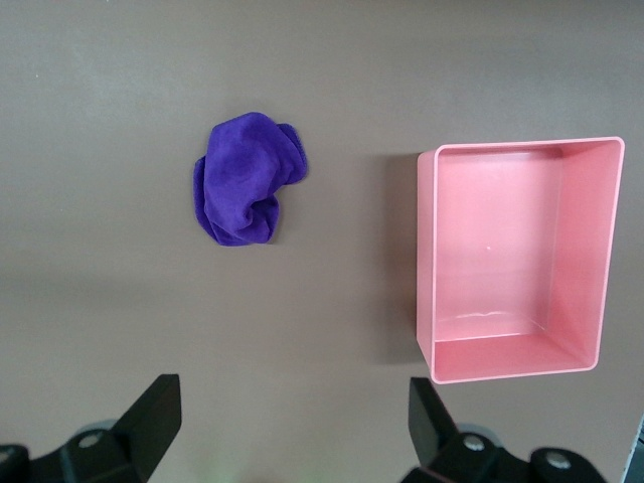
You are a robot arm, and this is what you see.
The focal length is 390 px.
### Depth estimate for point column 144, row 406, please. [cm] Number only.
12.4

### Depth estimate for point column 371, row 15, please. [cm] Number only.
51.7

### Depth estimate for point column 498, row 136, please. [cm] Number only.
56.4

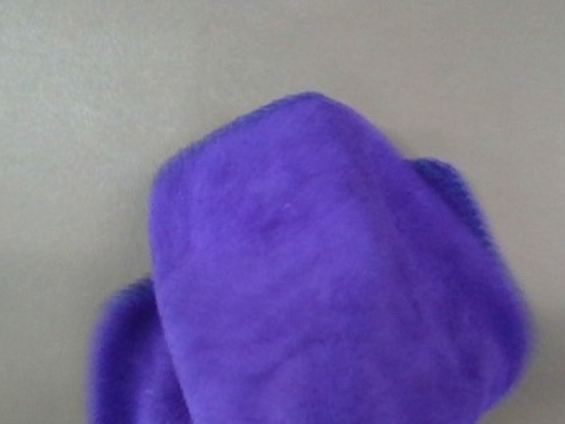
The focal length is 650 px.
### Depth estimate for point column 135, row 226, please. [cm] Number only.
23.9

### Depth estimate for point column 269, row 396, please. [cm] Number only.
15.3

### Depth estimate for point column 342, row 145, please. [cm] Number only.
19.1

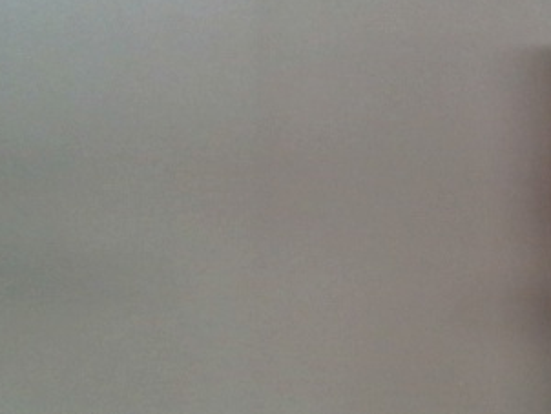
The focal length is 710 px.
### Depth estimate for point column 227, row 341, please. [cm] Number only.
61.6

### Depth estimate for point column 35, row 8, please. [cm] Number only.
57.5

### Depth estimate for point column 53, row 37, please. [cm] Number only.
57.8

